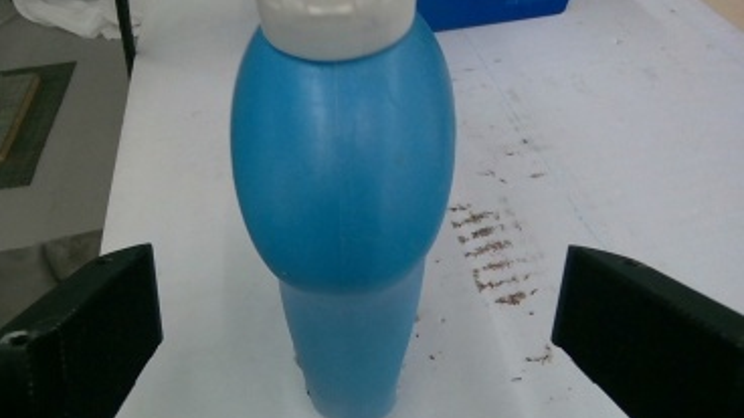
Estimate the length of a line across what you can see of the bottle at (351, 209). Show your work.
True size ~ 4.6 cm
Edges: (241, 209), (445, 209)
Size in the image = 445 - 241 = 204 px
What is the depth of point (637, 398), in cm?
7.6
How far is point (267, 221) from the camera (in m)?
0.093
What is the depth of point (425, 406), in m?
0.212
